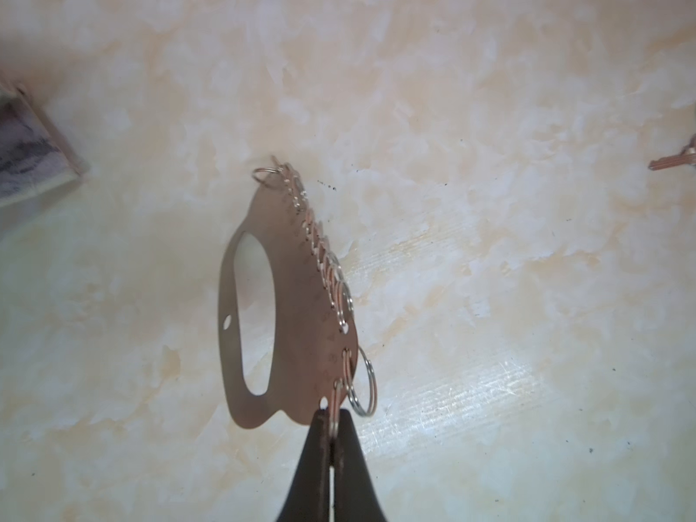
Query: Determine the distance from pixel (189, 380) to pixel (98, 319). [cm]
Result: 7.6 centimetres.
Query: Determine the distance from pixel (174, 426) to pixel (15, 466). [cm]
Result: 11.3 centimetres.
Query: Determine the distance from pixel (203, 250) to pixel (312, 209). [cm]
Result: 8.2 centimetres.
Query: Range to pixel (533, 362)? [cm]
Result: 21.4 centimetres.
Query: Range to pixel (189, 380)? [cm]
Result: 19.9 centimetres.
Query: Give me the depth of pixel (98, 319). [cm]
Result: 19.6 centimetres.
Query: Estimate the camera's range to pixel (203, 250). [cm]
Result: 20.2 centimetres.
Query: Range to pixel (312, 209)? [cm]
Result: 20.5 centimetres.
